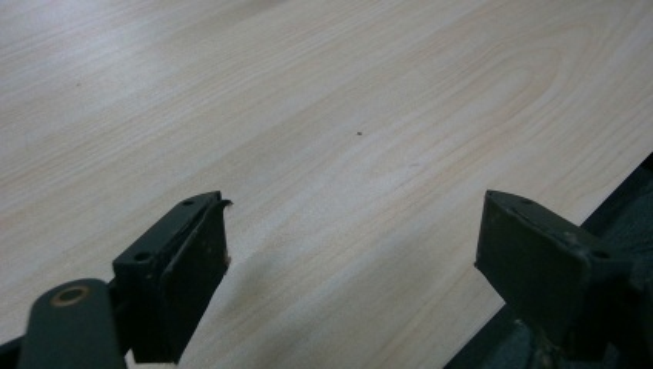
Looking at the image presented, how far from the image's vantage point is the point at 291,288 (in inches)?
4.70

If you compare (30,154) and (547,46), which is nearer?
(30,154)

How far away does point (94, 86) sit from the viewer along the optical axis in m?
0.156

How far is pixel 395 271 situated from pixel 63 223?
12.7 cm

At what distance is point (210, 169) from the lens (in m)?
0.139

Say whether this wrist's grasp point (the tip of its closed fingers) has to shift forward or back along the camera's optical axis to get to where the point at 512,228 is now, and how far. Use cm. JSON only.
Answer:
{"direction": "back", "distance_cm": 3.9}

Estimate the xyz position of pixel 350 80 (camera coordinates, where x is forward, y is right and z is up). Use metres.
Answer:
(0.162, 0.011, 0.051)

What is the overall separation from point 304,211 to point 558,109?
13.0cm

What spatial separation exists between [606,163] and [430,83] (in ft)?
0.276

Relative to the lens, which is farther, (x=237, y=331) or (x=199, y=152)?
(x=199, y=152)

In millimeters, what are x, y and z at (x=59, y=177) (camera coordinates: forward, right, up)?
(135, -109, 3)

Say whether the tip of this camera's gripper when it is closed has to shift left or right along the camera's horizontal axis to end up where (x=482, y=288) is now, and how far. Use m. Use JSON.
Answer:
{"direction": "right", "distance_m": 0.047}

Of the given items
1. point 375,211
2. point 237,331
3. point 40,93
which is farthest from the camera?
point 40,93

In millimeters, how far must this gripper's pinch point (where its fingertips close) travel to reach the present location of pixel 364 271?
26

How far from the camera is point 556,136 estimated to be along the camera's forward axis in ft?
0.496

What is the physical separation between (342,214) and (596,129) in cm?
12.6

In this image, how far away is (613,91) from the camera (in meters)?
0.163

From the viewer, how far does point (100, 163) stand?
0.139 metres

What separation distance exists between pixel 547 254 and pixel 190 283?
0.075 meters

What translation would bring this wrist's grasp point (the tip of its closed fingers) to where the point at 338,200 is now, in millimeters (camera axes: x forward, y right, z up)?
(21, -5, 1)

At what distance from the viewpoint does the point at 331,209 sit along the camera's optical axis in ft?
0.435

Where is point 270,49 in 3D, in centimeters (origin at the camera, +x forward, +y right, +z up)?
(17.0, -2.9, 6.9)

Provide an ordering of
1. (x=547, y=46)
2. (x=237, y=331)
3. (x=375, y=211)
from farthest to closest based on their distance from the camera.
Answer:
(x=547, y=46) → (x=375, y=211) → (x=237, y=331)

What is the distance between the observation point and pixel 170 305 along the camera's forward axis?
6.5 cm

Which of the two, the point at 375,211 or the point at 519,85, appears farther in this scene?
the point at 519,85

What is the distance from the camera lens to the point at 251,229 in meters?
0.128

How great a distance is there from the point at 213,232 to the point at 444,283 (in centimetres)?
8.4
